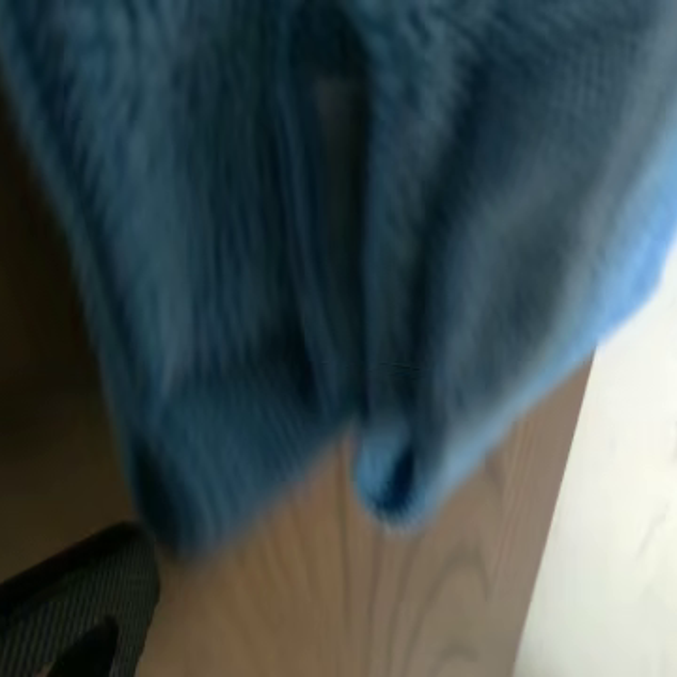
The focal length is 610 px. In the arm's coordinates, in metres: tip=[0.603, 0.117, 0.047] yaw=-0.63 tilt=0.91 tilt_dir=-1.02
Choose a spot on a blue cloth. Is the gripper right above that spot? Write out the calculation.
Blue cloth: pixel (298, 318)
Going straight down, the gripper lands at: (277, 435)
Gap right in the image: about 0.010 m
Gap up in the image: about 0.021 m
Image right, in the arm's axes = (cos(yaw), sin(yaw)) = (cos(-0.63), sin(-0.63)) = (0.808, -0.589)
Image up, in the arm's axes = (-sin(yaw), cos(yaw)) = (0.589, 0.808)
Move = gap right * image right + gap up * image up = 0.010 * (0.808, -0.589) + 0.021 * (0.589, 0.808) = (0.020, 0.011) m
New position = tip + move = (0.603, 0.117) + (0.020, 0.011) = (0.623, 0.128) m
Length of the move = sqrt(0.020^2 + 0.011^2) = 0.023 m
Lined up (within 0.02 m)? 0.023 >= 0.02, so no
